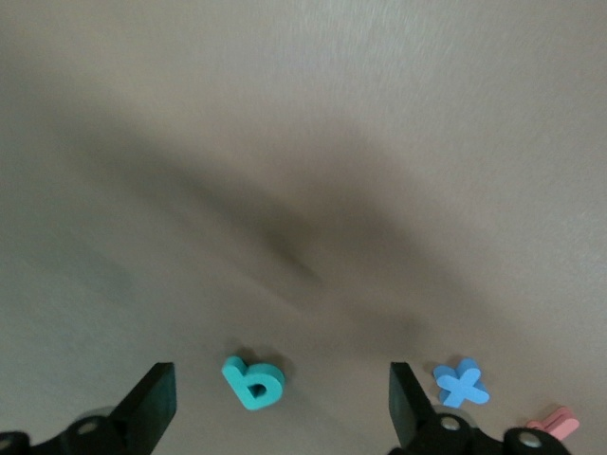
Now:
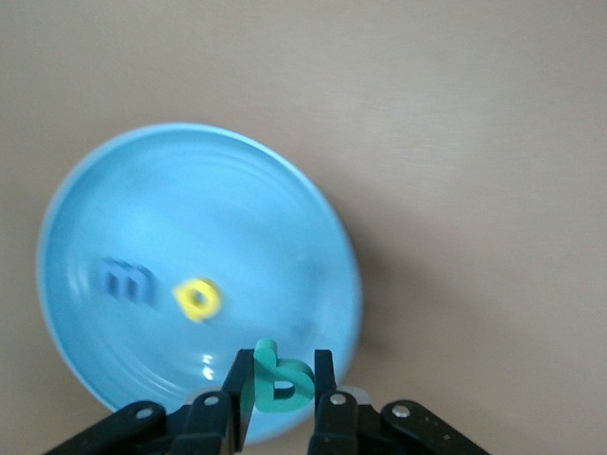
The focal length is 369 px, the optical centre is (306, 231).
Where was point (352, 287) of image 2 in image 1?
out of view
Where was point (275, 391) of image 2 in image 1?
moved
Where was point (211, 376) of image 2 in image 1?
out of view
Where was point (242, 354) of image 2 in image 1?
on the gripper
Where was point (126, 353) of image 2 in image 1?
out of view
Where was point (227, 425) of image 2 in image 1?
on the gripper
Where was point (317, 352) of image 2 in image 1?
on the gripper
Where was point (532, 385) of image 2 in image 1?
out of view
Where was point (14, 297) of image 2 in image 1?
out of view
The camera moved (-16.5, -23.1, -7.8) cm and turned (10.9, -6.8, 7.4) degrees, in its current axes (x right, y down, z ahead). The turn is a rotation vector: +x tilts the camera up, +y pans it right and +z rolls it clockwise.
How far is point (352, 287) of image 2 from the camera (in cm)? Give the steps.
Same point in image 1: out of view, so can't triangulate
Depth ~ 20.7 cm
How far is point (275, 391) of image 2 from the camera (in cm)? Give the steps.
Same point in image 1: it moved, so can't triangulate
Depth ~ 15.3 cm
